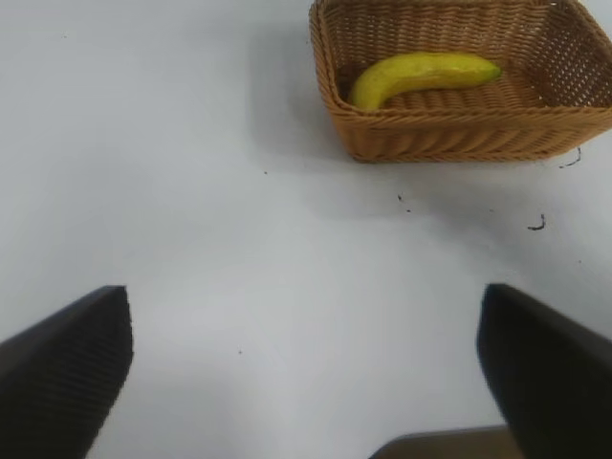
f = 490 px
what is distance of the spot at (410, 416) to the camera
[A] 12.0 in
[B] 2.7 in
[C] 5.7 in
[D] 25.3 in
A

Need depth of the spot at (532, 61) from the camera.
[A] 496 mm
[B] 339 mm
A

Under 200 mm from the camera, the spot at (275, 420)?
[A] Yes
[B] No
B

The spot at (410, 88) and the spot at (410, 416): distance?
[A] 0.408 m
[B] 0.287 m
B

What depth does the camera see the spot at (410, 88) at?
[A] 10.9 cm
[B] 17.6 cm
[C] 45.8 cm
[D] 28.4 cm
C

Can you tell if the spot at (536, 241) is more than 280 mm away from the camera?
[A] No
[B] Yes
B

